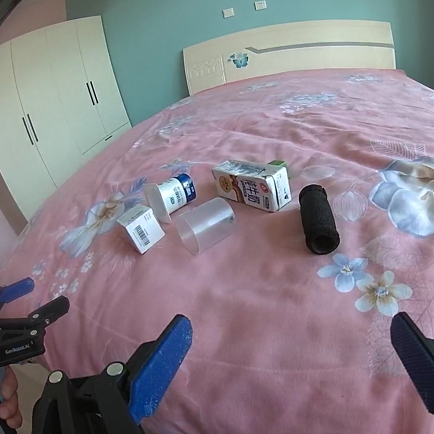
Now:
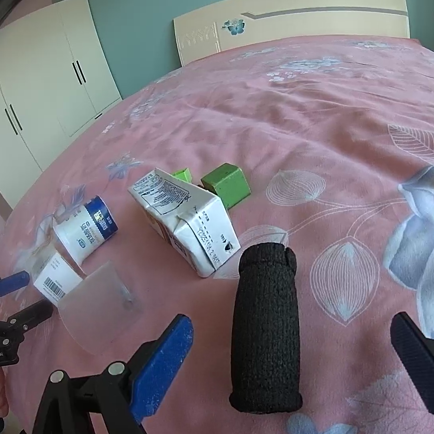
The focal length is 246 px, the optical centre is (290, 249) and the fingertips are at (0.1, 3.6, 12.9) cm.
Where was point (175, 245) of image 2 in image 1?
[248, 200]
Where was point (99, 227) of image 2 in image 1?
[185, 192]
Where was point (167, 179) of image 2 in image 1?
[243, 163]
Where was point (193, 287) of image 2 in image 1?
[266, 217]
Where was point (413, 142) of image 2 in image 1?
[385, 149]
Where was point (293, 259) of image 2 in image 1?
[326, 192]
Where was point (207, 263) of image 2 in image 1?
[276, 203]
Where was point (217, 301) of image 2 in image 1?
[282, 221]
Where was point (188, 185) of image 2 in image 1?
[261, 165]
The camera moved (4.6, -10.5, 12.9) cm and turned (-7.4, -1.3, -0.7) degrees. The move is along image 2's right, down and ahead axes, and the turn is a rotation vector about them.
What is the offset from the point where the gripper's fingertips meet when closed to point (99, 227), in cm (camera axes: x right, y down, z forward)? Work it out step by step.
In image 1: (185, 192)
Lens distortion: too large to triangulate
Depth: about 19.0 cm
Right of the camera: about -19.2 cm
Down from the camera: about -2.2 cm
From the fingertips = (right, down, depth) - fingertips = (-19.2, -2.2, 19.0) - (0.1, 3.6, 12.9) = (-19.3, -5.8, 6.1) cm
Between the fingers? no
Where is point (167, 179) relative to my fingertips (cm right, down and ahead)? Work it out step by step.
In image 1: (243, 163)
Lens distortion: too large to triangulate
Depth: about 18.3 cm
Right of the camera: about -10.5 cm
Down from the camera: about -6.0 cm
From the fingertips = (right, down, depth) - fingertips = (-10.5, -6.0, 18.3) - (0.1, 3.6, 12.9) = (-10.6, -9.6, 5.4) cm
Between the fingers? no
